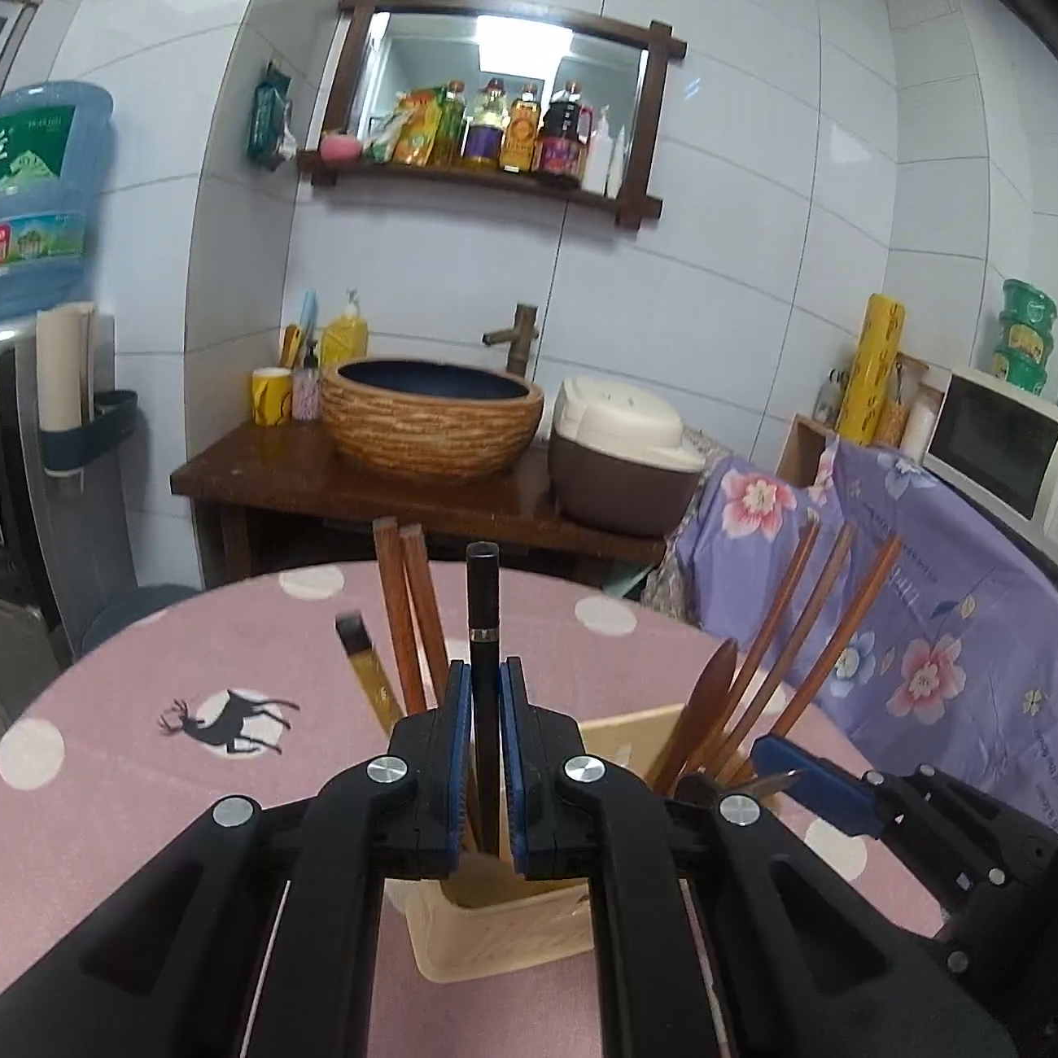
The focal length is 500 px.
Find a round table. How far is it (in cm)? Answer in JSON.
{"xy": [118, 774], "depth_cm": 25.6}
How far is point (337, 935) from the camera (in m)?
0.04
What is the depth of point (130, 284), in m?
0.58
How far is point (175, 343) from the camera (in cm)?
63.7
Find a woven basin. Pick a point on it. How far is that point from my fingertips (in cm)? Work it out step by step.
Where the fingertips would meet: pixel (484, 676), depth ≈ 13.1 cm
Woven basin: pixel (430, 415), depth ≈ 67.6 cm
Ahead = object depth - fingertip depth = 67.6 - 13.1 = 54.5 cm
Right of the fingertips ≈ -7.6 cm
Down from the fingertips ≈ -21.7 cm
Total distance = √(ahead² + right² + down²) = √(54.5² + (-7.6)² + (-21.7)²) = 59.2 cm
